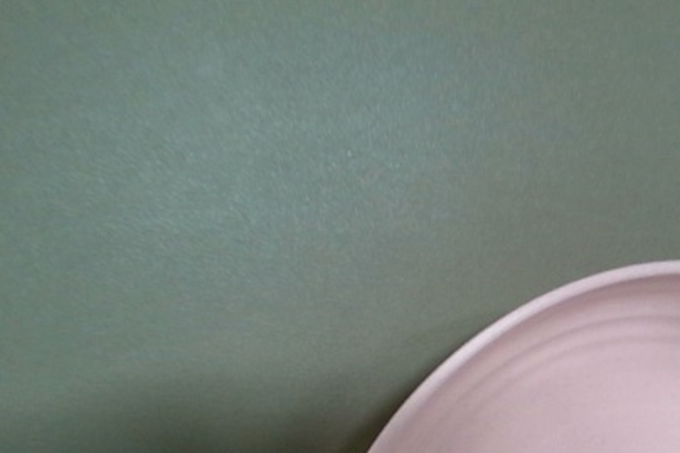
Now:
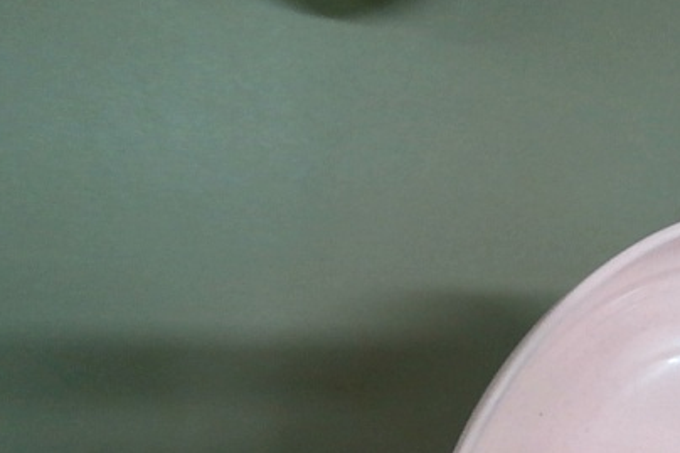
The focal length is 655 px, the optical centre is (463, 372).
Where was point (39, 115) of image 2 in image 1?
out of view
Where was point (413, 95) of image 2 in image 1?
out of view
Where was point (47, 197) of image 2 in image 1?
out of view
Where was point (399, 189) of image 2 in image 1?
out of view
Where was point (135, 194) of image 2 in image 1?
out of view
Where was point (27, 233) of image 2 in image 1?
out of view
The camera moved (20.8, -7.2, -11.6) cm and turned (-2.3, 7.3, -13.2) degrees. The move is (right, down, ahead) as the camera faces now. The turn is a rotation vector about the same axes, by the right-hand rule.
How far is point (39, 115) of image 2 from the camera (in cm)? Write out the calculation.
In image 1: out of view, so can't triangulate
Depth by eye ≈ 27.2 cm
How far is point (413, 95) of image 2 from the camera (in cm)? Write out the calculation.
In image 1: out of view, so can't triangulate
Depth by eye ≈ 32.5 cm
